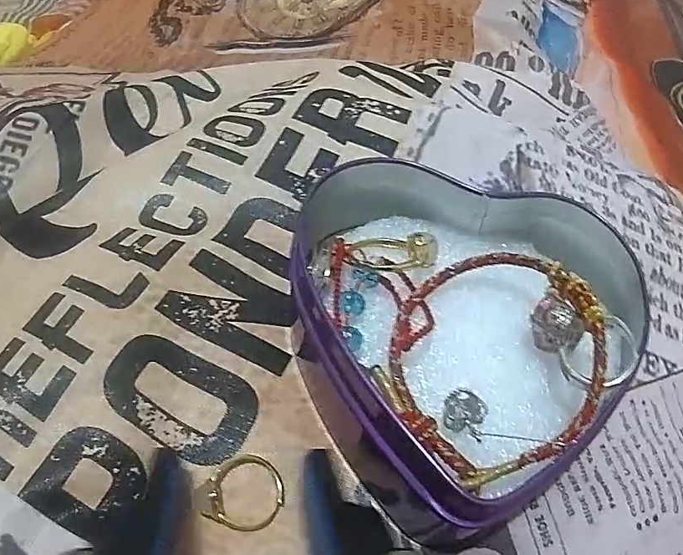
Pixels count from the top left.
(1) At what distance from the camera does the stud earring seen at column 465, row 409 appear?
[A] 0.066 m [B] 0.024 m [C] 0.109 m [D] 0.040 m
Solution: C
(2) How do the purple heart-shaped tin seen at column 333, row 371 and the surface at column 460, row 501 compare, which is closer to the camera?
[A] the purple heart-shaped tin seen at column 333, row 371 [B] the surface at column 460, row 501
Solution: B
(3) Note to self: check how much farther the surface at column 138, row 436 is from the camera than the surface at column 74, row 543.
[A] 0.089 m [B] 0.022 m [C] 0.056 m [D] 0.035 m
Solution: B
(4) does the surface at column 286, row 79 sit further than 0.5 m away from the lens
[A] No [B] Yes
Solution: A
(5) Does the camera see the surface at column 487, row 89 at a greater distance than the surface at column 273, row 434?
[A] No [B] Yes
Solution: B
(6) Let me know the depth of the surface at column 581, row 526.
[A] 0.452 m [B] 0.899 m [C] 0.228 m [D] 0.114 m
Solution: D
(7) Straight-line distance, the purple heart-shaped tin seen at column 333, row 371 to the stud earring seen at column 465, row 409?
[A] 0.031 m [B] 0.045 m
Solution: A
